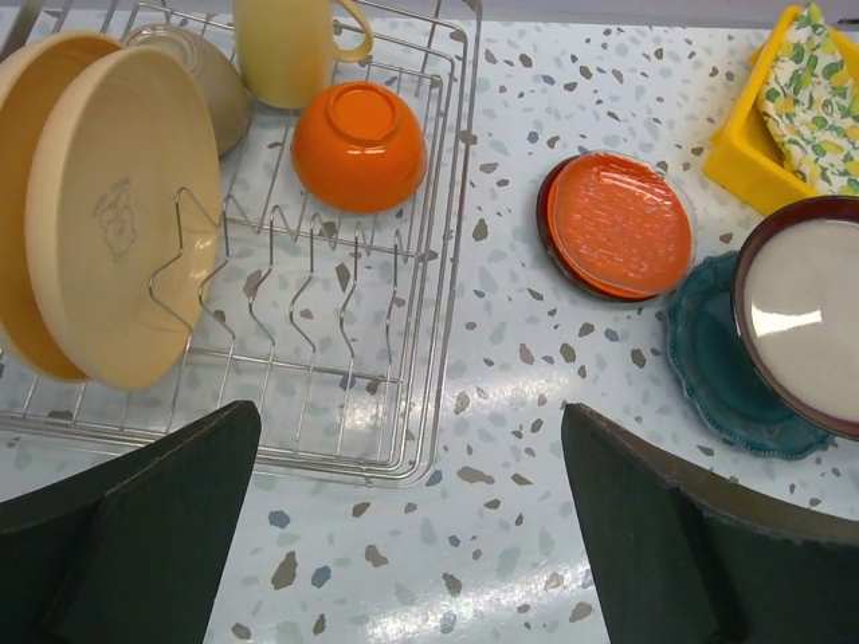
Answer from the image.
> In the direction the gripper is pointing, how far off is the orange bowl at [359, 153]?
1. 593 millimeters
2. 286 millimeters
2.
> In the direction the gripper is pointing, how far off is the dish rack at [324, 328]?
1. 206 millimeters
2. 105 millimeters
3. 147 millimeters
1.
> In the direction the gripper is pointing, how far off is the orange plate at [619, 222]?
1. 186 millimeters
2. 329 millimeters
2.
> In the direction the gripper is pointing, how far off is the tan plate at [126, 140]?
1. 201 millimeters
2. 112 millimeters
1.
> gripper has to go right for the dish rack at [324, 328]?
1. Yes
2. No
2.
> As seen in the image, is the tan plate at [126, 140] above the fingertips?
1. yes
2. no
1.
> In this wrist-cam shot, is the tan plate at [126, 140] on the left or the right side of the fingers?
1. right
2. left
2.
